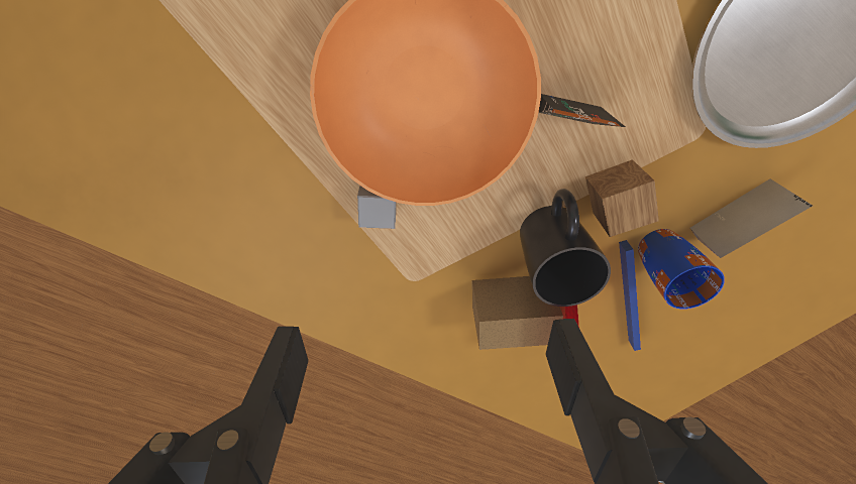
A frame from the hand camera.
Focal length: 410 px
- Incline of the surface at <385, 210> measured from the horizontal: 0 degrees
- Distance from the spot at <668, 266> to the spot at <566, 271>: 9.5cm
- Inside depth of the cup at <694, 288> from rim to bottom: 7.1cm
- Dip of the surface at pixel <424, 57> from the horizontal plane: 0 degrees
